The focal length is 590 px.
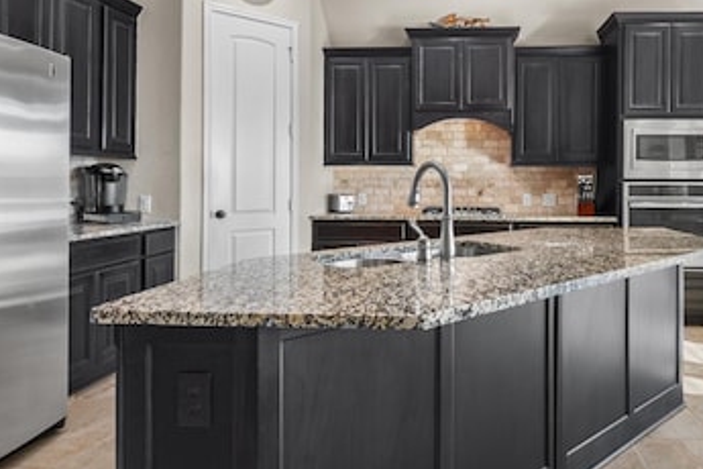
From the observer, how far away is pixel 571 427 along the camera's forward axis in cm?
226

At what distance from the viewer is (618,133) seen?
4732mm

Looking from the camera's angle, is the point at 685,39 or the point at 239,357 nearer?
the point at 239,357

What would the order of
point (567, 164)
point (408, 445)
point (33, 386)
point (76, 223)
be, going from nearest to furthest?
1. point (408, 445)
2. point (33, 386)
3. point (76, 223)
4. point (567, 164)

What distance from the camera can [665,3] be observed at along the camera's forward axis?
4.96m

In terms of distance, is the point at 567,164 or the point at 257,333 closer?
the point at 257,333

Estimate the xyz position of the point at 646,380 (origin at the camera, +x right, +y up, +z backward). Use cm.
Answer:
(141, -69, -271)

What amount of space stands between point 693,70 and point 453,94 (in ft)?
6.81

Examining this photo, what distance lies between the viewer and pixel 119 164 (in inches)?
180

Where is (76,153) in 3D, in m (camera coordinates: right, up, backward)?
(-1.63, 0.51, -3.90)

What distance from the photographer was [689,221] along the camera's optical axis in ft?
15.2

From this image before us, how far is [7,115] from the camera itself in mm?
2665

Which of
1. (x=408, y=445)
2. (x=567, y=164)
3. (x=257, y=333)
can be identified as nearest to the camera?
(x=257, y=333)

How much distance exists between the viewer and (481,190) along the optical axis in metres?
5.61

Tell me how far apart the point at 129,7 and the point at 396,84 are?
2.24m

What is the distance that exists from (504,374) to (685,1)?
15.5 ft

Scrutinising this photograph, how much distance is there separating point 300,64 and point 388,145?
3.56 ft

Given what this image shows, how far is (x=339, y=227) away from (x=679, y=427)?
322 cm

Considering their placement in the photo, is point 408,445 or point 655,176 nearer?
point 408,445

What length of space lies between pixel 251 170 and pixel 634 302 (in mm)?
3138

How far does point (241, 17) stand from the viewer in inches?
182

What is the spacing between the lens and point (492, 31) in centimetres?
505

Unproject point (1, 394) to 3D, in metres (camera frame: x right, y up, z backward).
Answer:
(-1.39, -0.63, -2.78)
